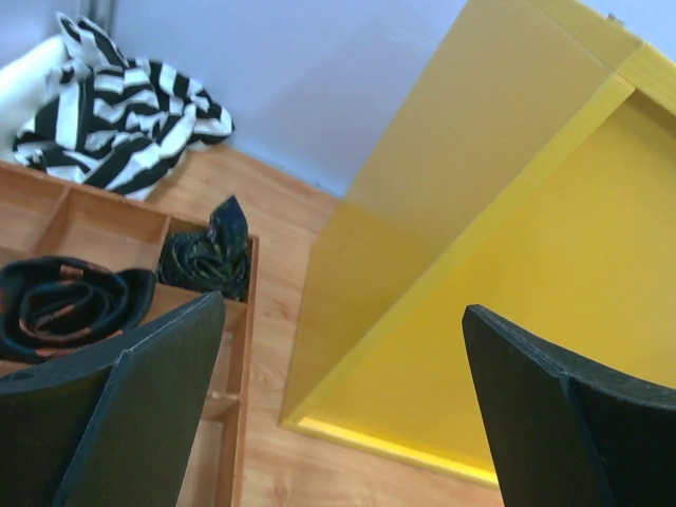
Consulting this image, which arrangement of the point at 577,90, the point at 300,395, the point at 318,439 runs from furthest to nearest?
the point at 318,439, the point at 300,395, the point at 577,90

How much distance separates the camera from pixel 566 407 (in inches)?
3.14

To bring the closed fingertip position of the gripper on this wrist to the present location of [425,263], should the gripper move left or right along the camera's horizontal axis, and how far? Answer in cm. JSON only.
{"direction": "right", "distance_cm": 4.5}

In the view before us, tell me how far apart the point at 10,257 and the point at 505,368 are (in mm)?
347

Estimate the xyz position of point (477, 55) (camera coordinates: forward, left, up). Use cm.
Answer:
(26.6, -8.7, 13.1)

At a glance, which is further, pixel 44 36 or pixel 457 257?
pixel 44 36

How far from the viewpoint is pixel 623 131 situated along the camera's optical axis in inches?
6.39

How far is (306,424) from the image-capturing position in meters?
0.35

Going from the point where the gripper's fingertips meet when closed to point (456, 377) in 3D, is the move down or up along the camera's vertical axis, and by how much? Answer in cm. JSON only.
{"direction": "down", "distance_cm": 6.8}

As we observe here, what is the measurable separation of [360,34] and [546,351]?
0.50 metres

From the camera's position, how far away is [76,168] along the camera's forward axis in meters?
0.40

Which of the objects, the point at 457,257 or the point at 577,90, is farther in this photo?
the point at 457,257

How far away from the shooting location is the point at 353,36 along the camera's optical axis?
1.665 feet

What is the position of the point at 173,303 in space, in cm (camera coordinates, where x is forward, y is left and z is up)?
(34.5, 14.3, -3.9)

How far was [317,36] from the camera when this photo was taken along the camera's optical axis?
0.51 metres

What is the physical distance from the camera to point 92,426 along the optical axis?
0.239 ft

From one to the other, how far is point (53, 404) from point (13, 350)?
0.769 ft

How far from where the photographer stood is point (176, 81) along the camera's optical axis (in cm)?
55.4

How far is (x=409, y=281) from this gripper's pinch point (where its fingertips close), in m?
0.09

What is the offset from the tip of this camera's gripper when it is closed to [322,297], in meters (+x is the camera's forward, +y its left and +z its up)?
(0.239, 0.020, -0.019)

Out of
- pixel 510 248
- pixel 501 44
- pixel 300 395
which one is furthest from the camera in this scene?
pixel 300 395

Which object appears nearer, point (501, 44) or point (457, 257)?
point (457, 257)

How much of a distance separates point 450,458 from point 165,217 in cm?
35.7

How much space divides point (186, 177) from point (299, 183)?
166mm

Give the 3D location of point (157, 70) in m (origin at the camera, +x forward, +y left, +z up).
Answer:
(0.546, 0.249, 0.250)

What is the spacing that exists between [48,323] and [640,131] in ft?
1.14

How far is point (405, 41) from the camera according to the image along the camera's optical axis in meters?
0.51
